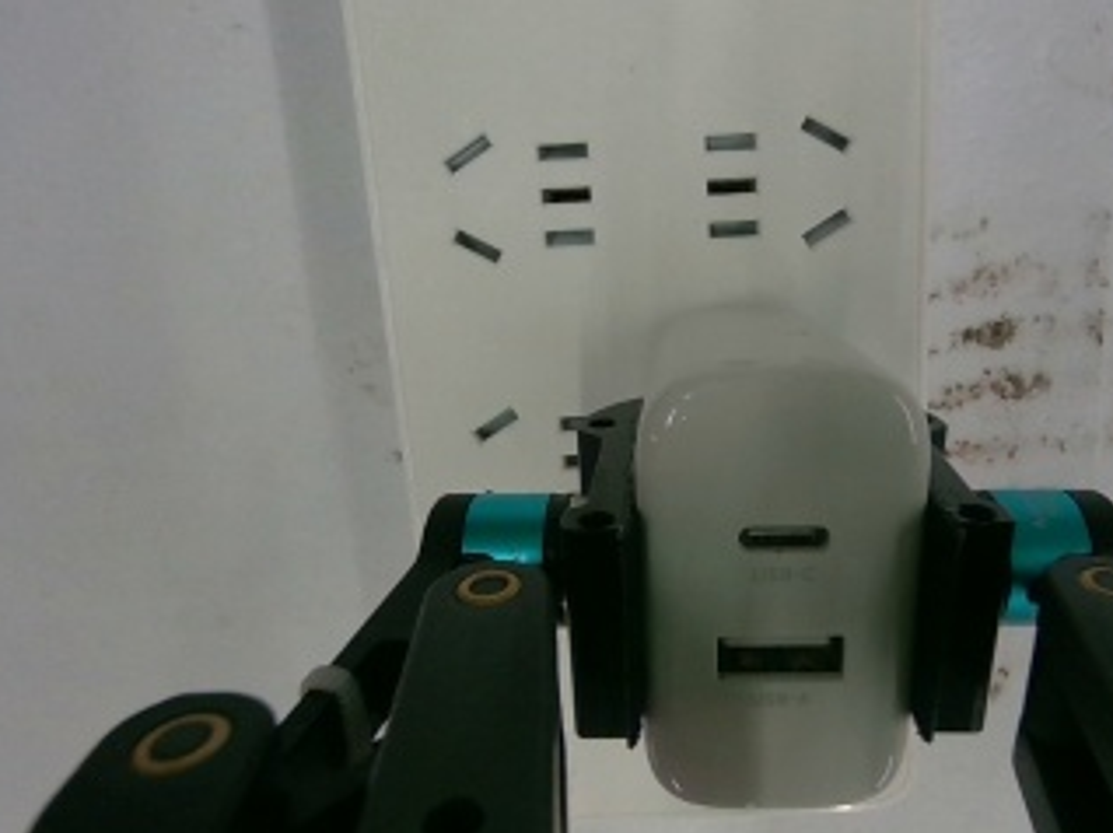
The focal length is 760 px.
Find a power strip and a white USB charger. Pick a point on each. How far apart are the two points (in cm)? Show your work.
Power strip: at (635, 229), depth ≈ 11.7 cm
White USB charger: at (775, 621), depth ≈ 8.4 cm
Gap in the image plane ≈ 5.4 cm
Depth gap = 11.7 − 8.4 = 3.3 cm
Straight-line distance = √(gap in the image plane² + depth gap²) = √(5.4² + 3.3²) = 6.3 cm
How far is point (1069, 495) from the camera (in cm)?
8.9
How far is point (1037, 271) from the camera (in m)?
0.146
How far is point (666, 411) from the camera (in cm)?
7.8
